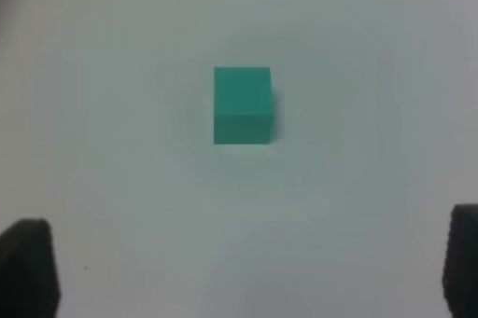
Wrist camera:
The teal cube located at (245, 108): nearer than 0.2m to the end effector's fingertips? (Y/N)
N
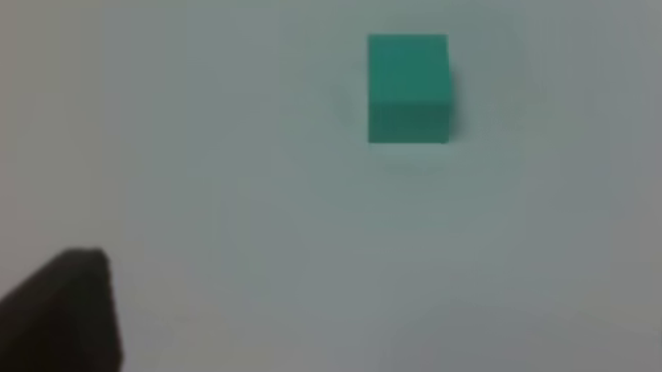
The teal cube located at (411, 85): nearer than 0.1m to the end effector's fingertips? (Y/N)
N
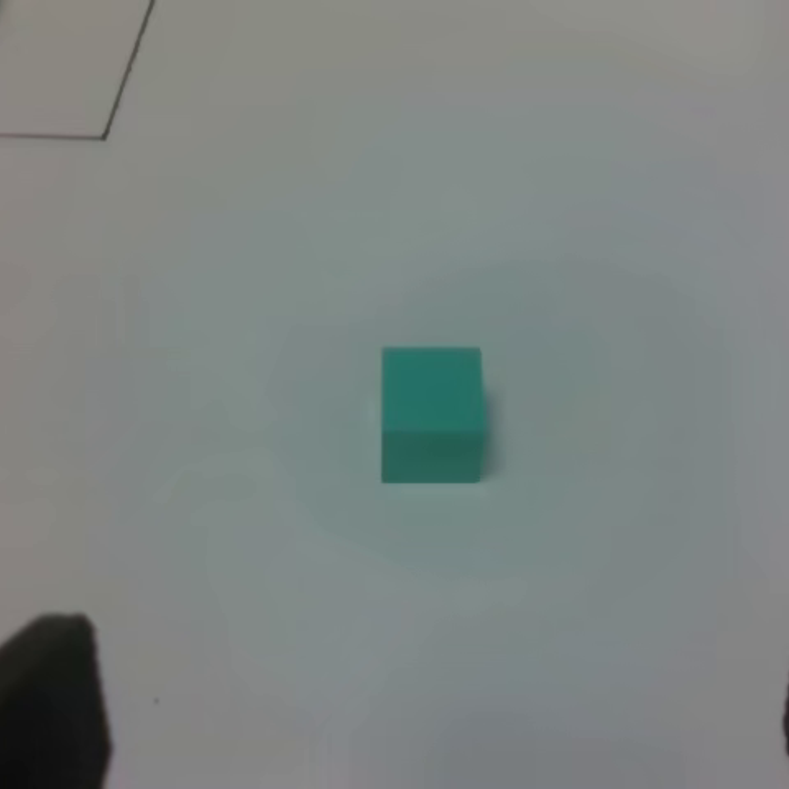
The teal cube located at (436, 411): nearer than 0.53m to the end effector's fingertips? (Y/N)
Y
